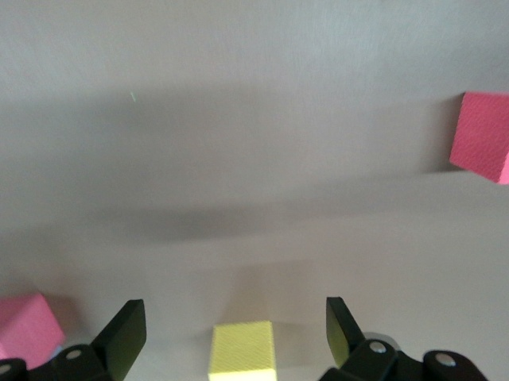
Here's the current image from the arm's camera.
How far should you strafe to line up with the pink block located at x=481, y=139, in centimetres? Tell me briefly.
Estimate: 18.5 cm right.
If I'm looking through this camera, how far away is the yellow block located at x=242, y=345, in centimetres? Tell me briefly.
Approximately 30.1 cm.
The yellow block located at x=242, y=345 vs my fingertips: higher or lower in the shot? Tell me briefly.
In the shot, the yellow block located at x=242, y=345 appears lower than the fingertips.
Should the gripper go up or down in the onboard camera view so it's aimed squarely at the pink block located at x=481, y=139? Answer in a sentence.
Move up in the image.
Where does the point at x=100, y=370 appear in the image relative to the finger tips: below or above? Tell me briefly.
In the image, the point at x=100, y=370 is below the finger tips.
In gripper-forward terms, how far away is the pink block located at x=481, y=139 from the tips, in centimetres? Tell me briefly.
8.0 cm from the fingertips.
